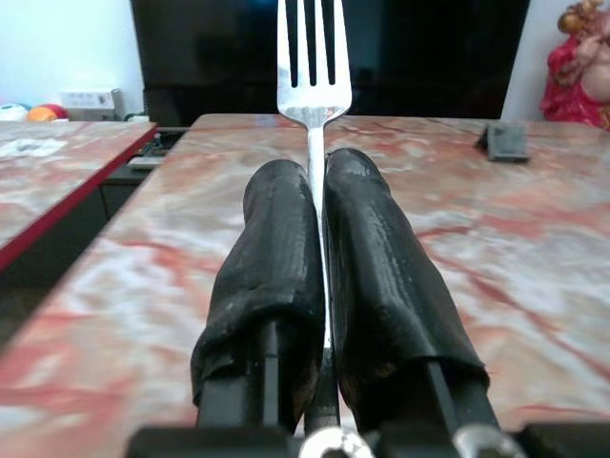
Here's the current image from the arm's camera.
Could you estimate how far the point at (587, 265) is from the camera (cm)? around 33.1 cm
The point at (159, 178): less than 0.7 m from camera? yes
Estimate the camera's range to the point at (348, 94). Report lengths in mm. around 115 mm
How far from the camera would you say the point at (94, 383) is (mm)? around 215 mm
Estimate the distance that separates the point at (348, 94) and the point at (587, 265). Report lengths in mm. around 331 mm
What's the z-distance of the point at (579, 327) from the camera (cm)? around 26.2 cm
